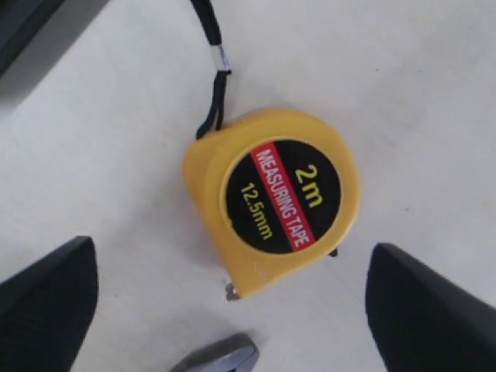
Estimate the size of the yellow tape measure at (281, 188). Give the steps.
Actual span ≈ 6.0 cm
Opposite edges: (207, 225), (351, 155)
Span in pixels = √((351 - 207)² + (225 - 155)²) = 160 px
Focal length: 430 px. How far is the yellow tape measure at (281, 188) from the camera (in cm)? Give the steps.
Depth = focal length · actual span / span in pixels = 430 · 6.0 / 160 = 16.1 cm
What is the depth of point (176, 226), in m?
0.177
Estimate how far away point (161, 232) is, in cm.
17.6
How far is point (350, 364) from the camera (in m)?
0.198
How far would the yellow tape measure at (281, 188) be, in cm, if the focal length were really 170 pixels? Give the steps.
Depth = focal length · actual span / span in pixels = 170 · 6.0 / 160 = 6.4 cm
